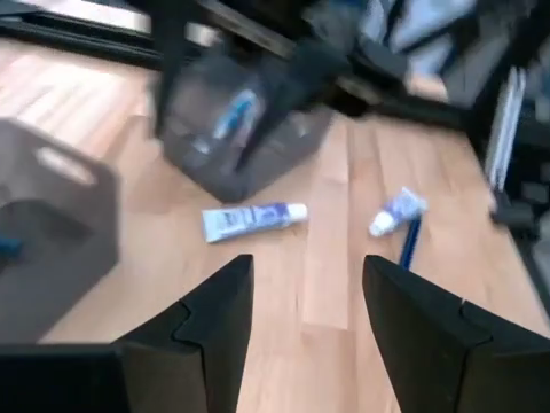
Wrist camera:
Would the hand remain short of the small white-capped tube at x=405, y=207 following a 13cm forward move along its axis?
Yep.

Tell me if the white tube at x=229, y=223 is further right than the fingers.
Nope.

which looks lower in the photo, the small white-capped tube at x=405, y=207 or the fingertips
The fingertips.

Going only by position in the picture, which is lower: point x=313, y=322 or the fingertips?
Point x=313, y=322.

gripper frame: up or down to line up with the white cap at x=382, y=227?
down

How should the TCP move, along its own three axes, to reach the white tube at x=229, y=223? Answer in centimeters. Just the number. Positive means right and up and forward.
-5.6, -7.8, +23.5

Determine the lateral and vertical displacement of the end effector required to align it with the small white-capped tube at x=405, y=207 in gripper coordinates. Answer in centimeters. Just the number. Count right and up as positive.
+13.3, -8.4

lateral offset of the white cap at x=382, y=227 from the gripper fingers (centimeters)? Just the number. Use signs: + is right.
+9.7

